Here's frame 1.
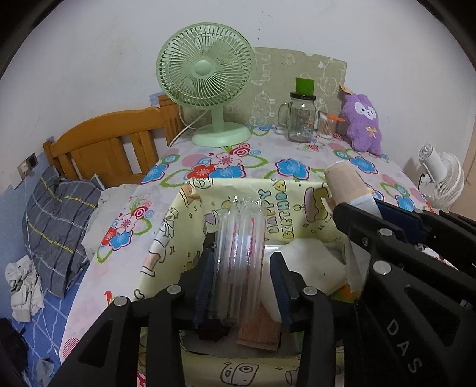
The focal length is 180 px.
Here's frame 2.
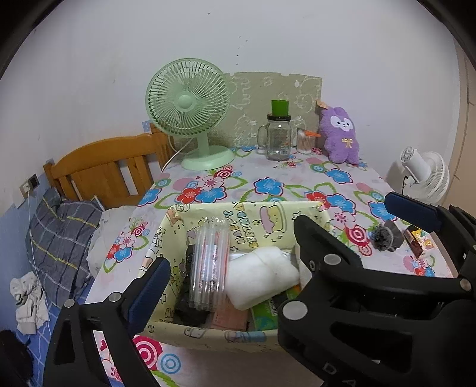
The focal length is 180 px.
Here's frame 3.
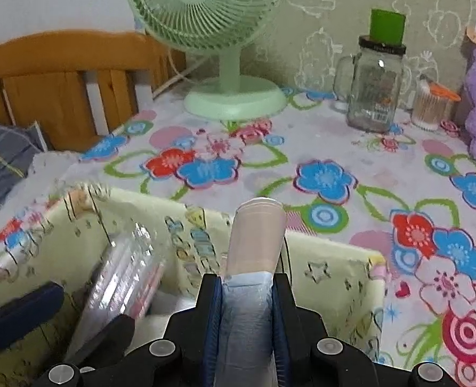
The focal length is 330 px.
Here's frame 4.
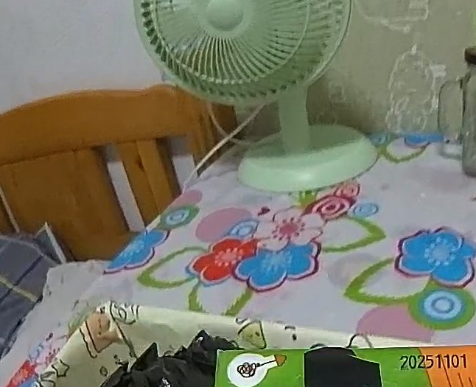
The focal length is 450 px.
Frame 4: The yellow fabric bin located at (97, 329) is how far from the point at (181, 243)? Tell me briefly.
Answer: Approximately 0.253 m.
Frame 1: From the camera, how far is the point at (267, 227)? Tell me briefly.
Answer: 0.190 m, roughly.
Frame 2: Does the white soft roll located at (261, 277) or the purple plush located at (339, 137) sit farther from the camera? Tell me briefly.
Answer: The purple plush, by depth.
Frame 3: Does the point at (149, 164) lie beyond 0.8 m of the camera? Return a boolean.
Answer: false
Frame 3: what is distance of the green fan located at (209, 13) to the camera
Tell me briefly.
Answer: It's about 0.365 m away.
